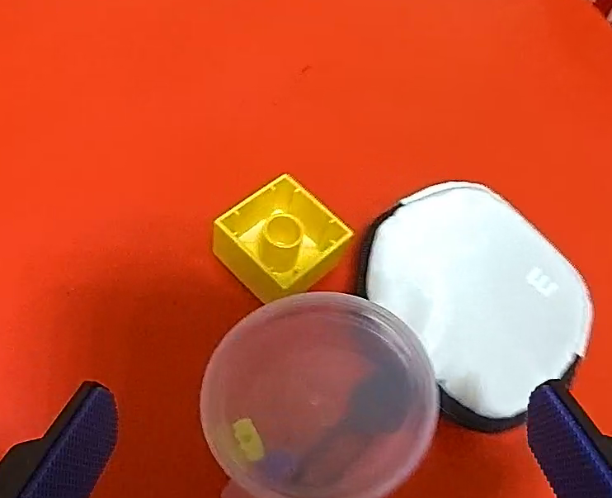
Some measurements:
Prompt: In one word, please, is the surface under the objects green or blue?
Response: Red

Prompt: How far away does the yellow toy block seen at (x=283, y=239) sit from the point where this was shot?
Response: Approximately 16.5 cm

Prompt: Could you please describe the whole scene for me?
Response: A hollow toy block, a round translucent container and a pale pouch with dark edging sit close together on a bright, plain surface. A few small items can be seen blurrily through the container. The two tips of a gripper show at the lower corners.

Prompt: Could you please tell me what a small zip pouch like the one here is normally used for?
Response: It is normally used for storing and carrying small items.

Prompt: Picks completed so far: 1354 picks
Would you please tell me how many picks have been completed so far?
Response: 1354 picks

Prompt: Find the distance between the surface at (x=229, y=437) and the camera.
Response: Approximately 12.2 cm

